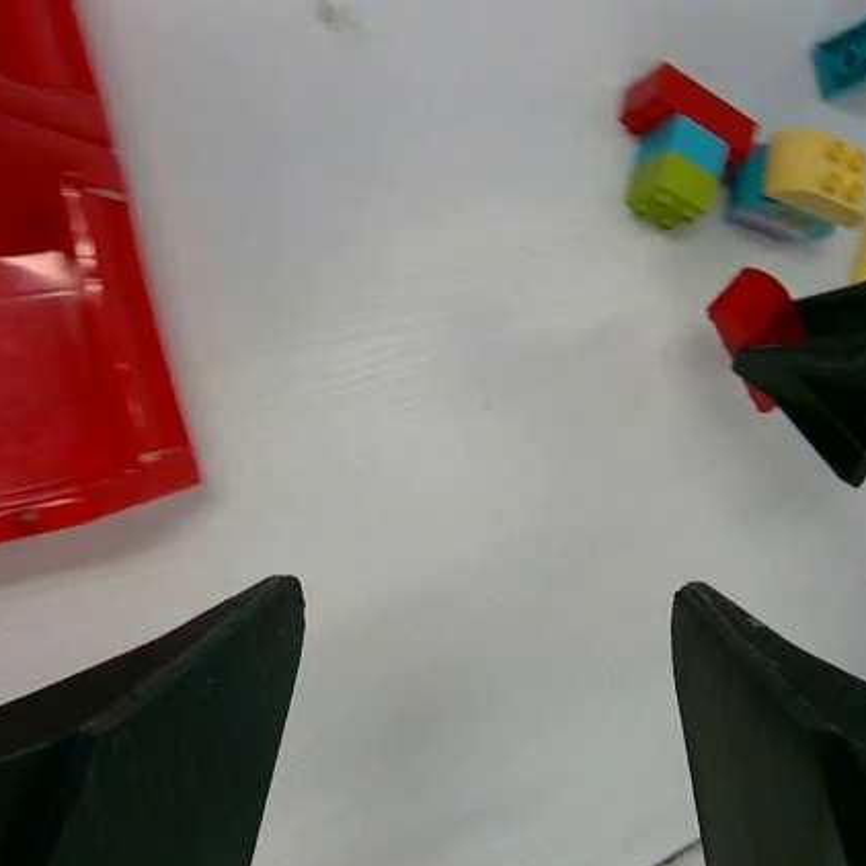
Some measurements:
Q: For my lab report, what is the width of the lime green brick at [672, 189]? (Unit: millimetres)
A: 42 mm wide.
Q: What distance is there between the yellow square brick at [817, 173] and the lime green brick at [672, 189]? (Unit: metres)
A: About 0.07 m.
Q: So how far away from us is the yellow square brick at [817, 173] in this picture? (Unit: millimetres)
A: Approximately 387 mm.
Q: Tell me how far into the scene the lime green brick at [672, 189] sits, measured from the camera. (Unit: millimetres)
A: Close to 379 mm.
